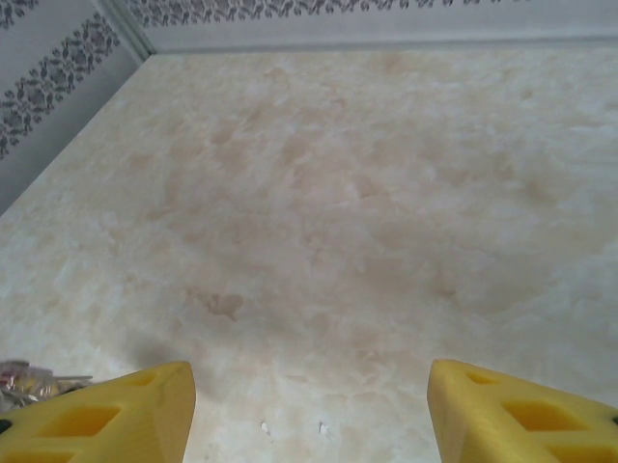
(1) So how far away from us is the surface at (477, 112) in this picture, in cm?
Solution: approx. 43.2 cm
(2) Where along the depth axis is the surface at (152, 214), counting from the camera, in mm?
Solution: approx. 516 mm
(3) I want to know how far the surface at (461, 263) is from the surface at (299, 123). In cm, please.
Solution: approx. 29.5 cm
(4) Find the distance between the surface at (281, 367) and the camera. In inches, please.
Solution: approx. 13.4 in
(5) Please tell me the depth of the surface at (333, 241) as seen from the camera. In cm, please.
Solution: approx. 39.8 cm
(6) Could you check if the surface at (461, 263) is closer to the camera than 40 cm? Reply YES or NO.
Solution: YES
